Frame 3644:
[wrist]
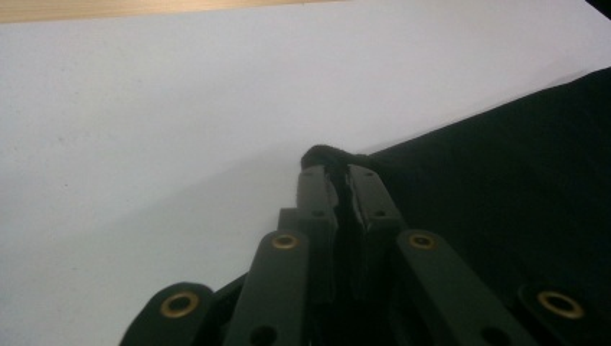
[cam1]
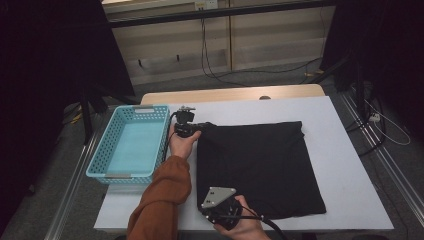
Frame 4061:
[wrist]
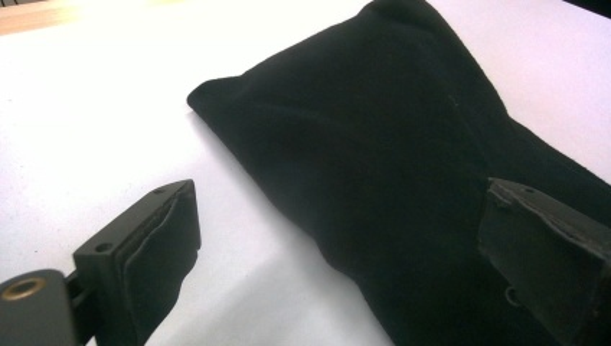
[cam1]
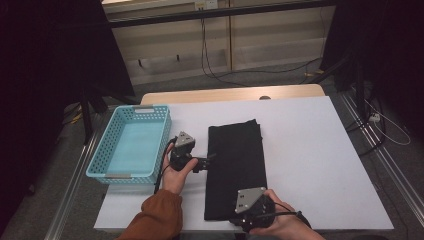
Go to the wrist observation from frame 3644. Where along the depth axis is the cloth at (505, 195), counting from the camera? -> 17.8 centimetres
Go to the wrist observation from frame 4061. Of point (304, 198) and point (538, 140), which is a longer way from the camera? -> point (538, 140)
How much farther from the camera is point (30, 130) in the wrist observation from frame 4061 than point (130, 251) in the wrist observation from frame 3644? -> 5.8 centimetres
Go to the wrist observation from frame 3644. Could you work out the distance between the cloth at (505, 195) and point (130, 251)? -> 19.2 centimetres
